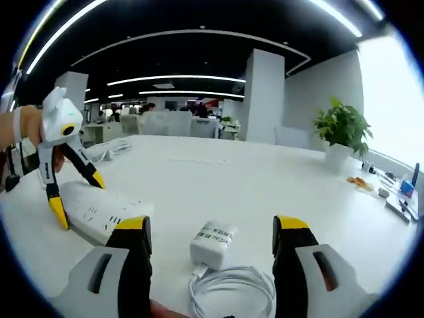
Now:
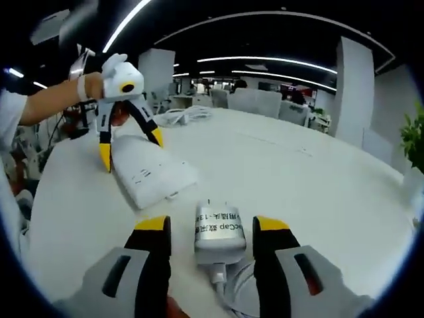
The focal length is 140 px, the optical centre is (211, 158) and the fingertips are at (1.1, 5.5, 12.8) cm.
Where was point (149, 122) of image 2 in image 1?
[88, 166]
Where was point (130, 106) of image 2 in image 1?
[67, 150]
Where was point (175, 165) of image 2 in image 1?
[135, 207]
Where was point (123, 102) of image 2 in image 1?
[61, 145]
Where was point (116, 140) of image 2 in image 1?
[59, 190]
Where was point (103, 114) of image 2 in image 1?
[44, 162]
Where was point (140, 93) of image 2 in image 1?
[76, 134]
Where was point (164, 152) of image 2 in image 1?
[113, 194]
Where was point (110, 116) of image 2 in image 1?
[51, 164]
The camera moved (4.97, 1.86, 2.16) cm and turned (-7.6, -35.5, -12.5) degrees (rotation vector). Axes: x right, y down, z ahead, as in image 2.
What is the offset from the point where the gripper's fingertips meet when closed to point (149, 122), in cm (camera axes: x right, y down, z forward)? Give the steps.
Match in image 1: (88, 166)
Lens distortion: too large to triangulate
Estimated depth ≈ 25.5 cm
Right of the camera ≈ -12.5 cm
Down from the camera ≈ -7.2 cm
From the fingertips = (right, down, depth) - fingertips = (-12.5, -7.2, 25.5) - (1.1, 5.5, 12.8) = (-13.6, -12.7, 12.7) cm
Would closing now pinch that exact spot? no
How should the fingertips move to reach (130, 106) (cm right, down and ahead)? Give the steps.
Match in image 1: (67, 150)
Lens distortion: too large to triangulate
Estimated depth ≈ 23.4 cm
Right of the camera ≈ -16.4 cm
Down from the camera ≈ -10.4 cm
From the fingertips = (right, down, depth) - fingertips = (-16.4, -10.4, 23.4) - (1.1, 5.5, 12.8) = (-17.5, -15.9, 10.6) cm
Would closing now pinch that exact spot? no
